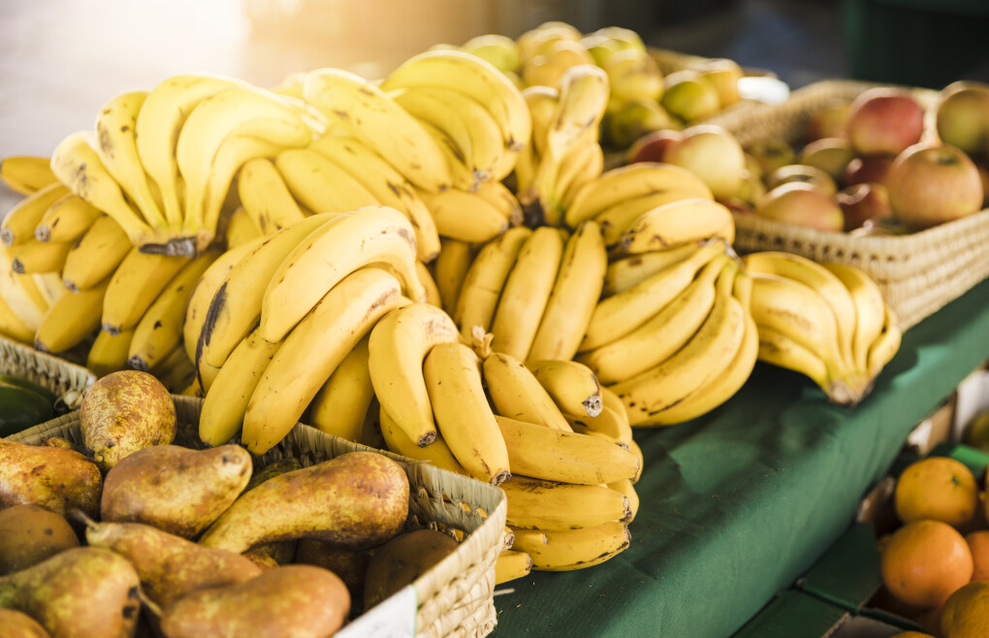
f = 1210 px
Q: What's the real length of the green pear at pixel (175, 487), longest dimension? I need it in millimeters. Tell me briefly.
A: 90mm.
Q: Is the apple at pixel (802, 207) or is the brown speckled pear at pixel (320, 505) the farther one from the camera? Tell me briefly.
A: The apple, it's more distant.
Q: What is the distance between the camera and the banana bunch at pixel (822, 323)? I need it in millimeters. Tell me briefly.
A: Somewhere near 1137mm.
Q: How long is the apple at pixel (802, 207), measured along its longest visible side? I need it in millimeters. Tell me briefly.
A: Probably 93mm.
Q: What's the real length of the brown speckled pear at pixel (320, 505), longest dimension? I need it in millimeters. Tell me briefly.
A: 130mm end to end.
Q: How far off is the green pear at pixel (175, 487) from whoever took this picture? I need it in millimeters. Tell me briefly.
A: It's 707mm away.
